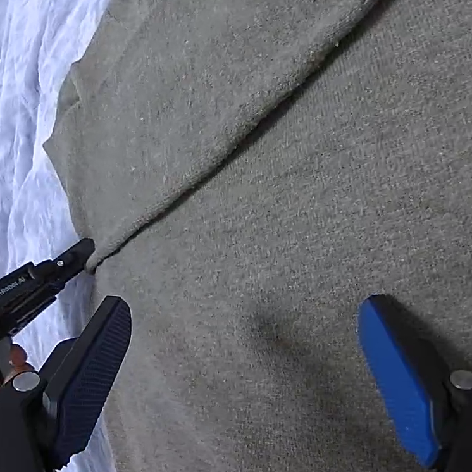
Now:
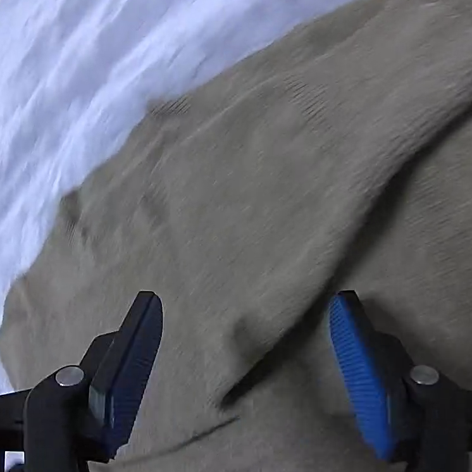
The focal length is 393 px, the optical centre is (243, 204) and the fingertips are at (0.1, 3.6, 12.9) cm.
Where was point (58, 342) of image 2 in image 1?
[106, 108]
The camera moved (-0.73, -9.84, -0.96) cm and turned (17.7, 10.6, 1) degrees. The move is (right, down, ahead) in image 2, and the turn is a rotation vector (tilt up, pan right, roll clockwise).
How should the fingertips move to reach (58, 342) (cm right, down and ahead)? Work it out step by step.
In image 1: (106, 108)
Lens distortion: too large to triangulate
Estimated depth ≈ 27.0 cm
Right of the camera ≈ -14.5 cm
Down from the camera ≈ 10.9 cm
Offset = (right, down, depth) − fingertips = (-14.5, 10.9, 27.0) − (0.1, 3.6, 12.9) = (-14.6, 7.3, 14.1) cm
If I closed now, would that point be between the fingertips? no
